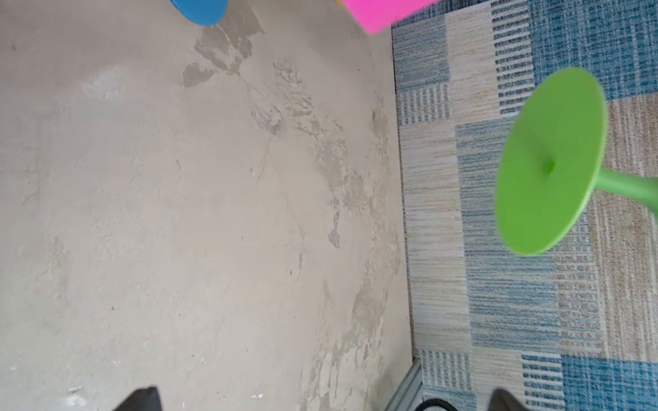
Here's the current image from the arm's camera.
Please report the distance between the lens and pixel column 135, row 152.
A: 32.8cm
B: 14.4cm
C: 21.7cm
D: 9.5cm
C
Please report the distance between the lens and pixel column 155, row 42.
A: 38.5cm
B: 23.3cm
B
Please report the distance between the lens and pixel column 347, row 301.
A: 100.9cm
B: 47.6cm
B
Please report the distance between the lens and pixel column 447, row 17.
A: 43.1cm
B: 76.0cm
B
